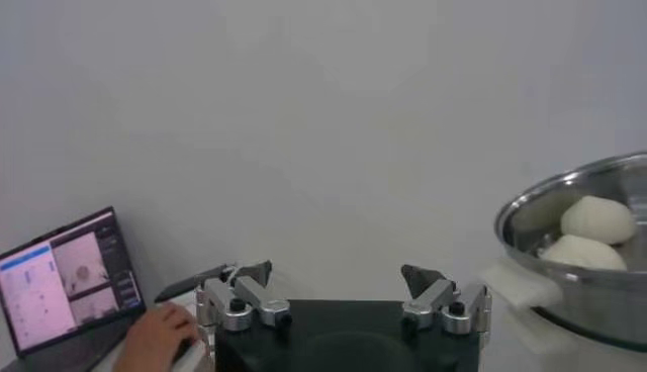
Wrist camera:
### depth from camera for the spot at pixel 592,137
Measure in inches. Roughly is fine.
23 inches.

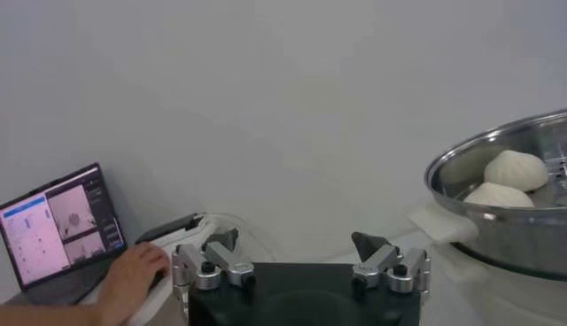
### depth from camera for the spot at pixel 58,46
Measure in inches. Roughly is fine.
28 inches.

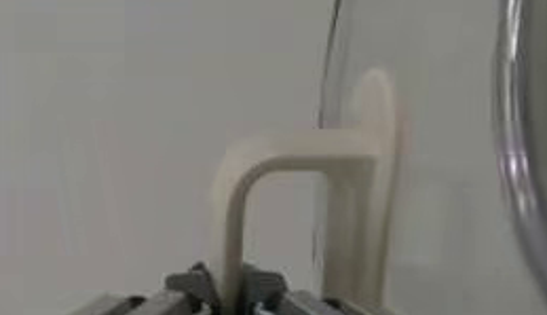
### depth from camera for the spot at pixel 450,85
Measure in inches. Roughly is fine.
21 inches.

